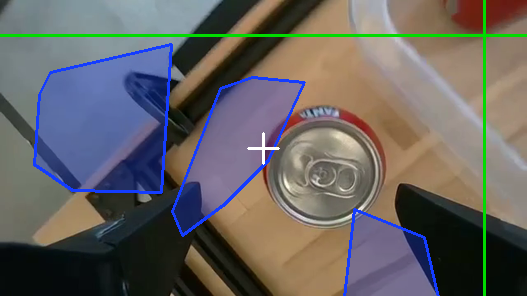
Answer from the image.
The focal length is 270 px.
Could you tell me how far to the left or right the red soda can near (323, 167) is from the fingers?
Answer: 1.8 cm right.
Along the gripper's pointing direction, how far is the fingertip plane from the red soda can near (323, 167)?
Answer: Approximately 2.3 cm.
